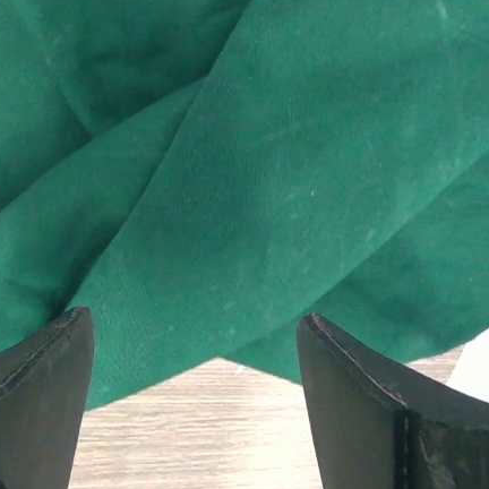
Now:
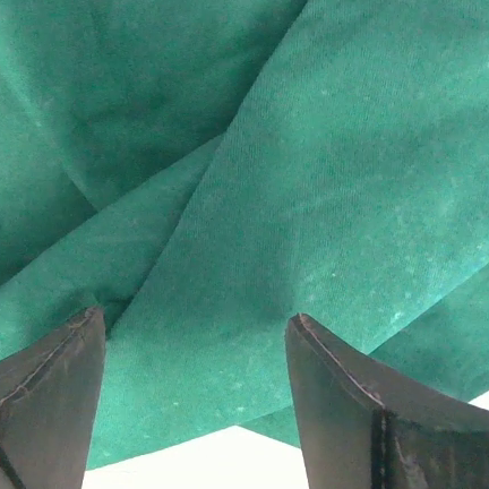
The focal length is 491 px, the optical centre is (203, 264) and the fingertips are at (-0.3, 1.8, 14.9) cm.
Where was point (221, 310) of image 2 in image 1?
[211, 224]
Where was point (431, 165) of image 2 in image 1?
[394, 94]
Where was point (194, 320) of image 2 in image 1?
[187, 233]
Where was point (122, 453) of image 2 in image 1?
[120, 387]
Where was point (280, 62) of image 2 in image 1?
[259, 5]
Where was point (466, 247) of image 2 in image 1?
[428, 167]
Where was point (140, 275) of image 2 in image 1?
[139, 187]
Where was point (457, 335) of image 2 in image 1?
[431, 286]
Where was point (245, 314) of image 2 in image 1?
[233, 228]
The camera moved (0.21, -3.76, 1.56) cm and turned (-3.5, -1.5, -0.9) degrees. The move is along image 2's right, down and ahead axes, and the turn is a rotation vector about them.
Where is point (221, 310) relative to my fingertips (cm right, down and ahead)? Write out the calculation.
Match in image 1: (211, 224)
Lens distortion: small
With the camera's turn undone = (211, 224) rotated by (3.5, 1.5, 0.9) degrees = (225, 194)
Disparity in y = 194 - 310 = -116 px
Pixels from centre = 194 - 264 = -70 px
Depth = (focal length × move down - pixels from centre × move ahead) / disparity = (491 × (-3.76) - (-70) × 1.56) / (-116) = (-1846.16 - (-109.2)) / (-116) = -1736.96 / (-116) = 15.0 cm
Right of the camera = (x - centre x) × depth / focal length = (221 - 203) × 15.0 / 491 = 0.5 cm
Down from the camera = (y - centre y) × depth / focal length = (310 - 264) × 15.0 / 491 = 1.4 cm
From the fingertips = (right, down, depth) - fingertips = (0.5, 1.4, 15.0) - (-0.3, 1.8, 14.9) = (0.8, -0.4, 0.1) cm
Between the fingers? yes
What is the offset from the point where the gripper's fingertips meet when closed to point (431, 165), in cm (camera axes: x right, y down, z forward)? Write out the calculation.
Match in image 1: (394, 94)
Lens distortion: small
With the camera's turn undone = (394, 94) rotated by (3.5, 1.5, 0.9) degrees = (417, 61)
Disparity in y = 61 - 165 = -104 px
Pixels from centre = 61 - 264 = -203 px
Depth = (focal length × move down - pixels from centre × move ahead) / disparity = (491 × (-3.76) - (-203) × 1.56) / (-104) = (-1846.16 - (-316.68)) / (-104) = -1529.48 / (-104) = 14.7 cm
Right of the camera = (x - centre x) × depth / focal length = (431 - 203) × 14.7 / 491 = 6.8 cm
Down from the camera = (y - centre y) × depth / focal length = (165 - 264) × 14.7 / 491 = -3.0 cm
From the fingertips = (right, down, depth) - fingertips = (6.8, -3.0, 14.7) - (-0.3, 1.8, 14.9) = (7.1, -4.8, -0.2) cm
Between the fingers? no
